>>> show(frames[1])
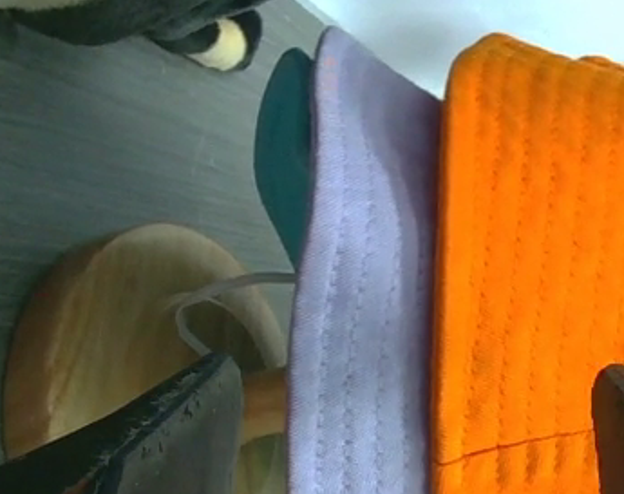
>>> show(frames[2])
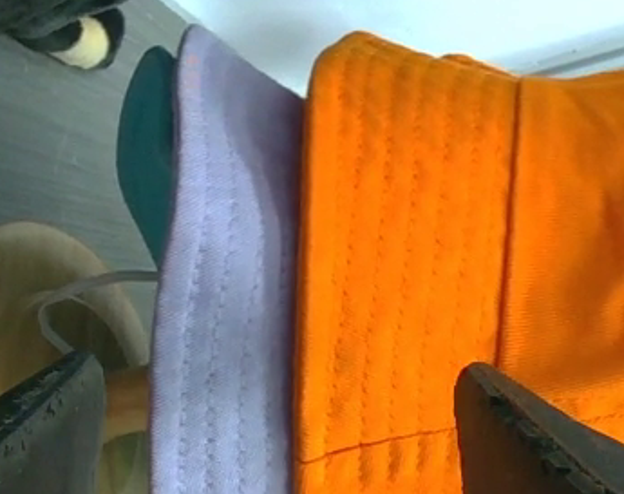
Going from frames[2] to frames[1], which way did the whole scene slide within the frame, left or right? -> right
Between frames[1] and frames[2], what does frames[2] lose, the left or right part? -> left
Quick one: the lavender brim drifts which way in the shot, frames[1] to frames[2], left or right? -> left
